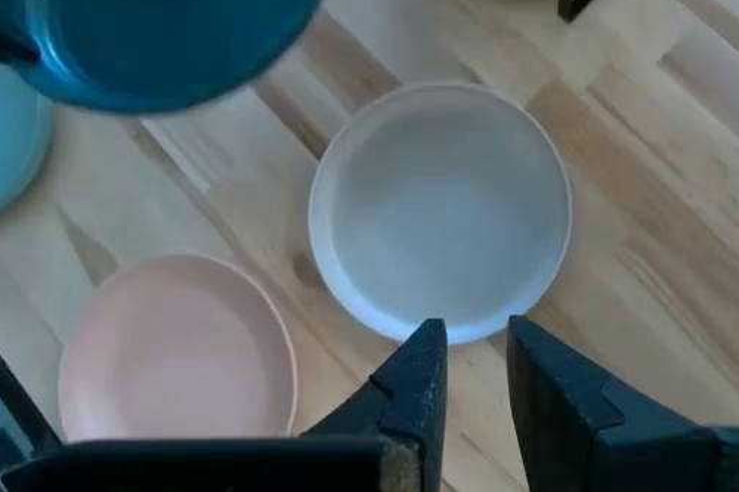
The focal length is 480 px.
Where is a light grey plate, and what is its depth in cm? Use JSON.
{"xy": [441, 212], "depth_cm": 35.7}
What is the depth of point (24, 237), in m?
0.416
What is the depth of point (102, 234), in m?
0.403
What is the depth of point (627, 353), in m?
0.329
